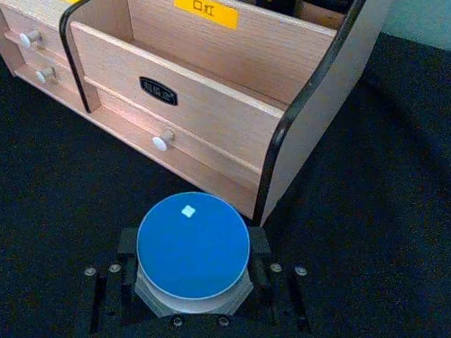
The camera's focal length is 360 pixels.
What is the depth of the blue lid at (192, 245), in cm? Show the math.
Physical span ~ 4.5 cm
Edges: (137, 245), (249, 245)
Span in pixels = 249 - 137 = 112 px
Distance from the camera = focal length * physical span / span in pixels = 360 * 4.5 / 112 = 14.5 cm
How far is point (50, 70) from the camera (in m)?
0.312
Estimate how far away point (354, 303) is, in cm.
19.4
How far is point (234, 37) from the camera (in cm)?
23.1
